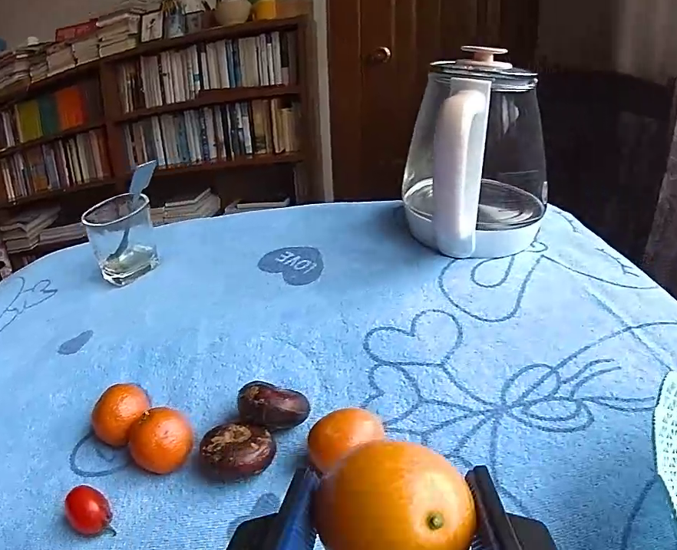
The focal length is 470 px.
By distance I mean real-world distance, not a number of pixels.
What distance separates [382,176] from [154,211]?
95.9 centimetres

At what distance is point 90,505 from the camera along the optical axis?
20.3 centimetres

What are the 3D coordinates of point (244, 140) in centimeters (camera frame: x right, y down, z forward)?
(-36.9, -52.8, 176.7)

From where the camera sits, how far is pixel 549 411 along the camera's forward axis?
10.46 inches

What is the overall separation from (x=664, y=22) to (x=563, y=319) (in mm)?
1008

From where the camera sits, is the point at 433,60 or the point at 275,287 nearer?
the point at 275,287

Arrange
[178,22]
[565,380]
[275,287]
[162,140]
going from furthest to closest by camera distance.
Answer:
[162,140]
[178,22]
[275,287]
[565,380]

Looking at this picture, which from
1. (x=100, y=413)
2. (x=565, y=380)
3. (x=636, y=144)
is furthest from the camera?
(x=636, y=144)

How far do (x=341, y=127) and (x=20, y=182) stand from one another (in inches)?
61.32

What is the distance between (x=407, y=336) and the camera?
1.116ft

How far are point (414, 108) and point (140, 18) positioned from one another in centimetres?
116.6

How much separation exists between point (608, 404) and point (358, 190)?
1.771 meters

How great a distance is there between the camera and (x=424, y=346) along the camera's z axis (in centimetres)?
32.9

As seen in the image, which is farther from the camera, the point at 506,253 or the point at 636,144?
the point at 636,144

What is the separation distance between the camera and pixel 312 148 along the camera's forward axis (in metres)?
1.779

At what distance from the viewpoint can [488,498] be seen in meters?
0.090

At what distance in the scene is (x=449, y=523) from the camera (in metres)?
0.085

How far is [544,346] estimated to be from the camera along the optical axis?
321 millimetres

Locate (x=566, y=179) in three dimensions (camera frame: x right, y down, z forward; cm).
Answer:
(65.6, -30.4, 126.2)

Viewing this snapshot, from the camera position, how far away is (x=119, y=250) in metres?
0.446

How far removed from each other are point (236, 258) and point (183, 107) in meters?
1.484

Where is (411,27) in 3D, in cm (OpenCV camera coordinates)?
(25.2, -99.0, 166.6)
